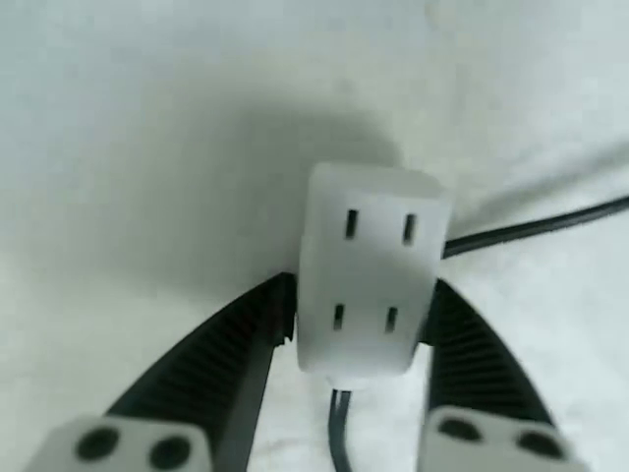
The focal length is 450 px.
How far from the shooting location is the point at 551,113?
12.6 centimetres

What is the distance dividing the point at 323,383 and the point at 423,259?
6.0 cm

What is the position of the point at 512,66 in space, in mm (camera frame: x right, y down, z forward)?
(55, -44, 122)

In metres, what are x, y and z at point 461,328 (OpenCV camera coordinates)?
(0.036, 0.023, 0.104)

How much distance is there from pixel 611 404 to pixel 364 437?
85 millimetres

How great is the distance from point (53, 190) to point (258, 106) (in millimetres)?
57

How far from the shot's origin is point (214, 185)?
121mm

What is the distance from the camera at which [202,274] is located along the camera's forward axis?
0.420ft

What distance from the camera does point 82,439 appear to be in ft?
0.233

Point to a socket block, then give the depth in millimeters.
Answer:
(370, 269), 102 millimeters

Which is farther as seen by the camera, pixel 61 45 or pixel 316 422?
pixel 316 422

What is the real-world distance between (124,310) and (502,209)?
0.370 ft

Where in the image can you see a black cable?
[535,228]

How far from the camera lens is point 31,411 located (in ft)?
0.434

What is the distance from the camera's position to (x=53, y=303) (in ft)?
0.406

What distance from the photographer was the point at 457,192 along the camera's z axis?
0.423ft

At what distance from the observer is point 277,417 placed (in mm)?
140
